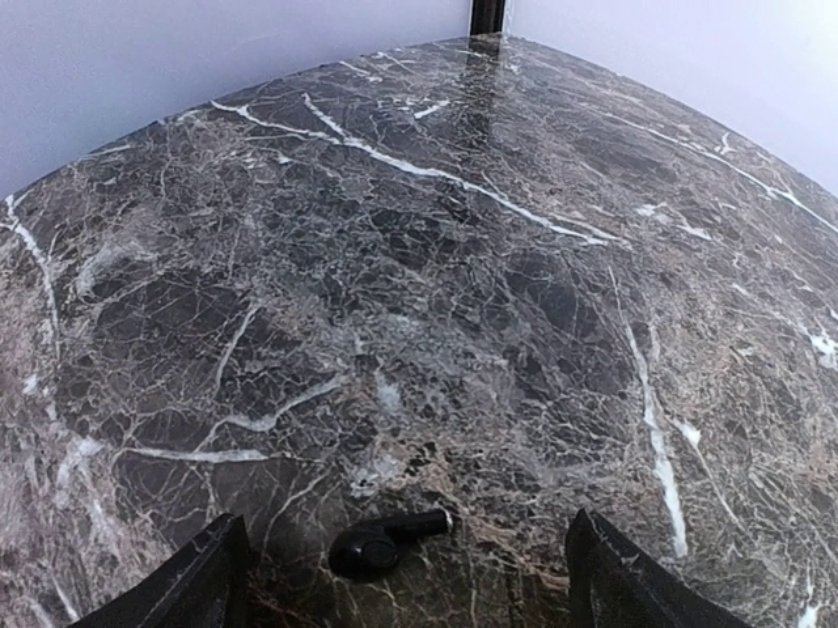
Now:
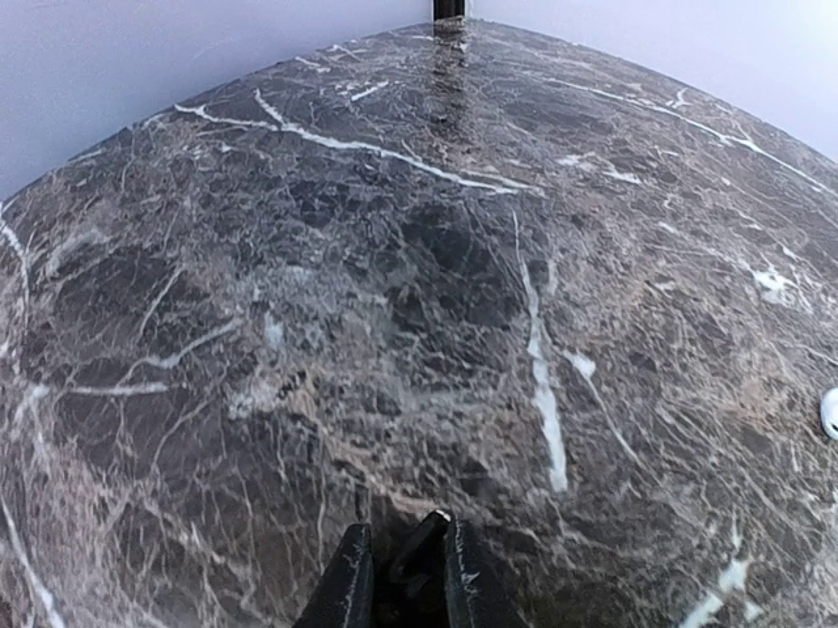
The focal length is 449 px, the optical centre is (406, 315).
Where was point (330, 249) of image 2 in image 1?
[434, 297]
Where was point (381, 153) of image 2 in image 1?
[464, 185]
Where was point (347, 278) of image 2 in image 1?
[460, 333]
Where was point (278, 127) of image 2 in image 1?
[340, 141]
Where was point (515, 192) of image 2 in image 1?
[605, 244]
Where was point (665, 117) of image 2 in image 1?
[717, 164]
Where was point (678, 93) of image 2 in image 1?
[723, 138]
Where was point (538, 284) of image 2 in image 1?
[644, 348]
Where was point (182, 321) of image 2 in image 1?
[271, 372]
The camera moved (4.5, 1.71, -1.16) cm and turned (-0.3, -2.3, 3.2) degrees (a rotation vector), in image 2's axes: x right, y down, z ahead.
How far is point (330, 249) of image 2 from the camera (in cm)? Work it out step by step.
Same point in image 1: (434, 297)
Lens distortion: small
Corrected for the turn = (434, 297) rotated by (0.3, 2.3, -3.2) degrees = (451, 293)
Disparity in x = 451 - 330 = 121 px
Pixels from centre = 451 - 406 = 45 px
Depth = (focal length * move right - pixels from centre * move ahead) / disparity = (449 * 4.5 - 45 * (-1.16)) / 121 = (2020.5 - (-52.2)) / 121 = 2072.7 / 121 = 17.1 cm
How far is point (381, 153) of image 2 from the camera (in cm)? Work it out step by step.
Same point in image 1: (464, 185)
Lens distortion: small
Corrected for the turn = (464, 185) rotated by (0.3, 2.3, -3.2) degrees = (475, 178)
Disparity in x = 475 - 381 = 94 px
Pixels from centre = 475 - 406 = 69 px
Depth = (focal length * move right - pixels from centre * move ahead) / disparity = (449 * 4.5 - 69 * (-1.16)) / 94 = (2020.5 - (-80.04)) / 94 = 2100.54 / 94 = 22.3 cm
